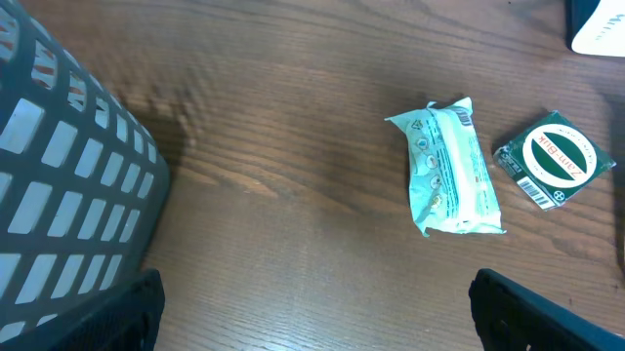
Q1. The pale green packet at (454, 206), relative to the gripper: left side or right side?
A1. Right.

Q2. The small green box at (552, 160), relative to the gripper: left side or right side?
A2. Right.

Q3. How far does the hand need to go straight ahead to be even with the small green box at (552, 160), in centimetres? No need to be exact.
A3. 17 cm.

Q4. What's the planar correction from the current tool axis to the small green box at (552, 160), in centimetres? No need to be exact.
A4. 20 cm right / 3 cm down.

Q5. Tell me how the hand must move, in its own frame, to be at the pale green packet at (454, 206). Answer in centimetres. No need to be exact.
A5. 11 cm right / 6 cm down / 14 cm forward.

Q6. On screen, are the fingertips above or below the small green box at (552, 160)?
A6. Below.

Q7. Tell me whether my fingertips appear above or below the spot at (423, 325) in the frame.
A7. Above.

